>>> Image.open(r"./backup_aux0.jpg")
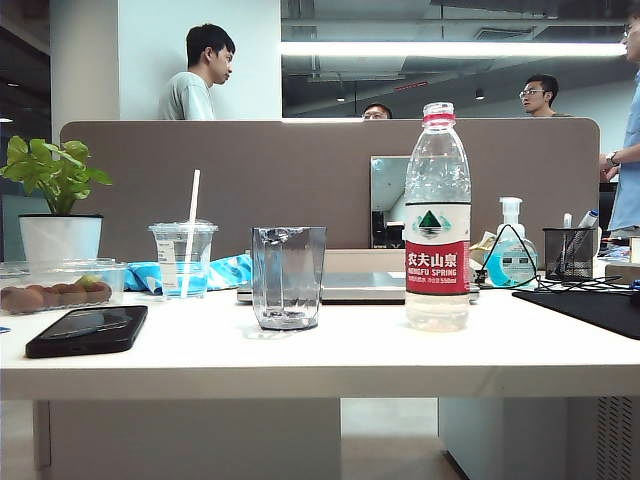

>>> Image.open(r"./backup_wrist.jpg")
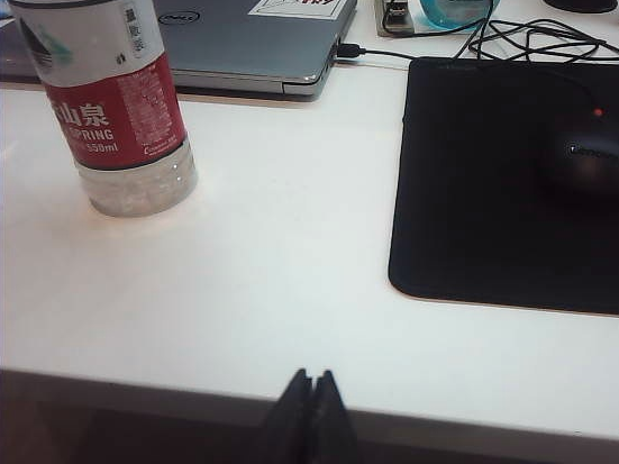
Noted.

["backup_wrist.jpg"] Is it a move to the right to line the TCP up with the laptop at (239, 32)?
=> No
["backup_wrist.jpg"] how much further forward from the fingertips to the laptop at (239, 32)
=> About 42.1 cm
